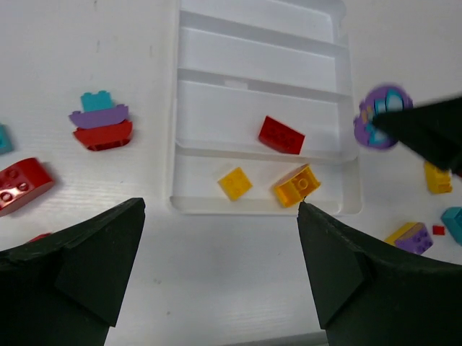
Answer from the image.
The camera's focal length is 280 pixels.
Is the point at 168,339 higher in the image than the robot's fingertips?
No.
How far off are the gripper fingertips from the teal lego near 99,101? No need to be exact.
I estimate 239 millimetres.
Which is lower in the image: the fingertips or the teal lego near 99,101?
In the image, the fingertips appear lower than the teal lego near 99,101.
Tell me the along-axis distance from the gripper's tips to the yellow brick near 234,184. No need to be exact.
140 millimetres forward.
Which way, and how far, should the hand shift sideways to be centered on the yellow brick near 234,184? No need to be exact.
Something like 10 millimetres right.
